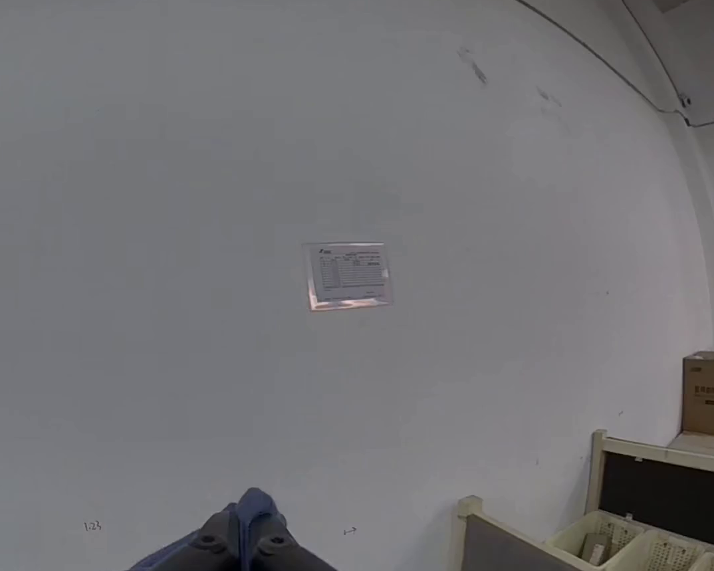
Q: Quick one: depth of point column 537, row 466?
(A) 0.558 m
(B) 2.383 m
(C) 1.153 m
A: C
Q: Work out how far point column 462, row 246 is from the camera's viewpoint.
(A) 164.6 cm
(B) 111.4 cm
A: B
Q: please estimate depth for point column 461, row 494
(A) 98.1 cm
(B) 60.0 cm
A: A
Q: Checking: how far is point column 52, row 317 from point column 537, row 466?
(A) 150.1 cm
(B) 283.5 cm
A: A
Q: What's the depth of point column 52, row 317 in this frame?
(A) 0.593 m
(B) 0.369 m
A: A
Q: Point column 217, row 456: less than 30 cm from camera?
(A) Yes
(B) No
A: B
